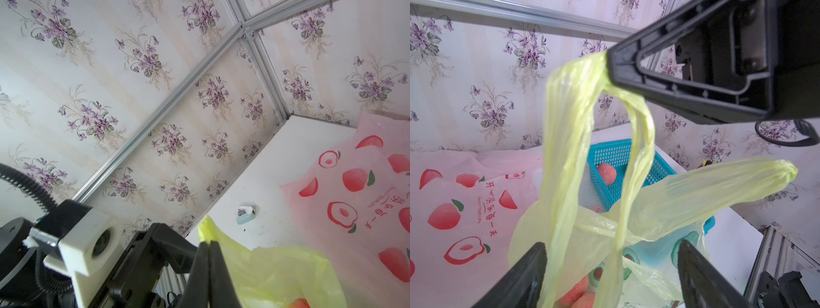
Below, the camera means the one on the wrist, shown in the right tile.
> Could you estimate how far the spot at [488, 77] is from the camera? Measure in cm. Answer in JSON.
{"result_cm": 44.1}
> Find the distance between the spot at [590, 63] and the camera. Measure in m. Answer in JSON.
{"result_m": 0.078}
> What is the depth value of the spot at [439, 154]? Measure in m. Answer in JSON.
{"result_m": 0.439}
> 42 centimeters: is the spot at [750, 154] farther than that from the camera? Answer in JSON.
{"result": true}
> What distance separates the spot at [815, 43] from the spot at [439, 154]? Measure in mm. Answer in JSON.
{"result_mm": 653}
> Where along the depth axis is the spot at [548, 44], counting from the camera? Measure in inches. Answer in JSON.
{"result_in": 19.8}
